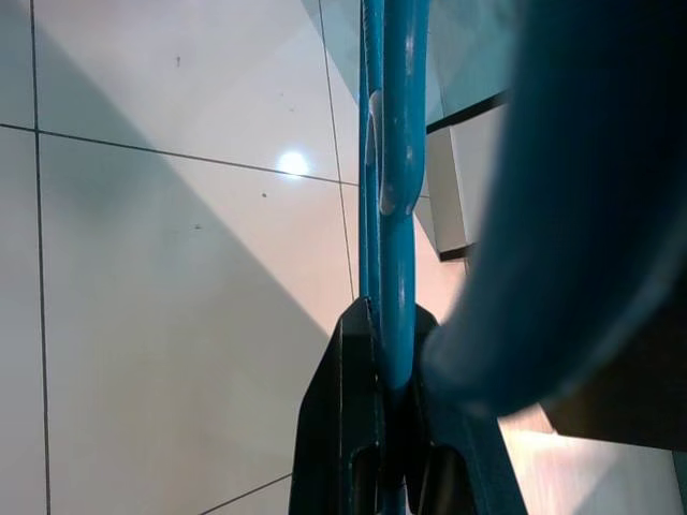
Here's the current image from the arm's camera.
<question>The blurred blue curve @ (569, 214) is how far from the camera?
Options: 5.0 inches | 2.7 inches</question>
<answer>2.7 inches</answer>
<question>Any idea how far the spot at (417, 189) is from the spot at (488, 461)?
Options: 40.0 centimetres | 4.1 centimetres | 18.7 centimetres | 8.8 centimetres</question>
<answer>4.1 centimetres</answer>
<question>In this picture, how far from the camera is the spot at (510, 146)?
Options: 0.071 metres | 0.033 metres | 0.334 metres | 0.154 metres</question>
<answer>0.071 metres</answer>
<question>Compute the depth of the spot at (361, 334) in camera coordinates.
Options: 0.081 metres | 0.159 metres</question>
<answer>0.081 metres</answer>
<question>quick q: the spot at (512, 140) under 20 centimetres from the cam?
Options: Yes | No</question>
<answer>Yes</answer>
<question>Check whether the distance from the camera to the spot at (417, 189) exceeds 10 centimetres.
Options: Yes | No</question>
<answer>No</answer>
